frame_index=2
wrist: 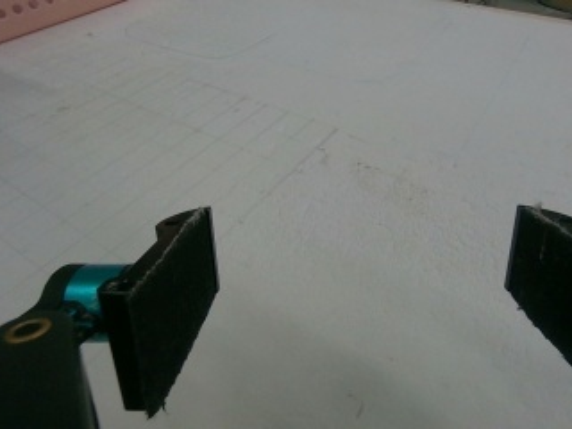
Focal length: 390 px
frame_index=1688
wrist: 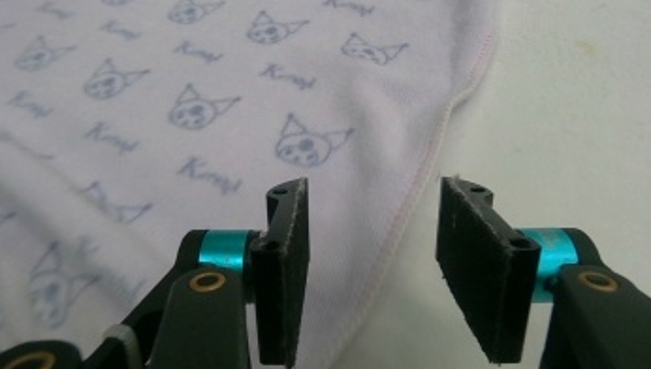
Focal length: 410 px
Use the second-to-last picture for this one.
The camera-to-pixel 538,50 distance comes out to 30.6 cm.
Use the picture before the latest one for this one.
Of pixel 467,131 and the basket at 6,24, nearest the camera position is pixel 467,131.
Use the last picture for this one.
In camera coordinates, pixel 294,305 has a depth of 7.8 cm.
